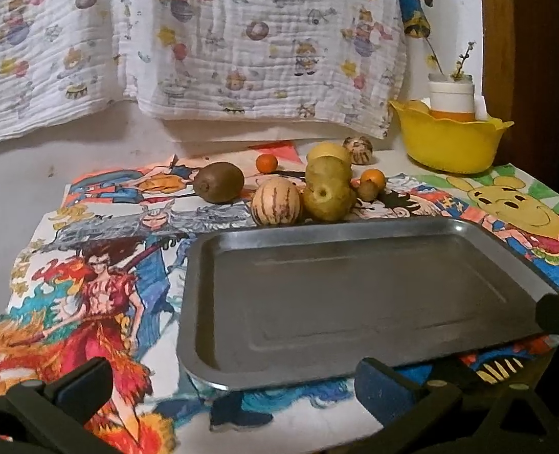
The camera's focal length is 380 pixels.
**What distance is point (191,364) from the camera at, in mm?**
200 millimetres.

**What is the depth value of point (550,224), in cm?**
43.2 centimetres.

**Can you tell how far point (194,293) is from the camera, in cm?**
26.8 centimetres.

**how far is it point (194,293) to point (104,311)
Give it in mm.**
78 millimetres.

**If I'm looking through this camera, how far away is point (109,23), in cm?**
47.0 centimetres.

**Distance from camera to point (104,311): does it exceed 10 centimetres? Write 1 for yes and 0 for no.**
1

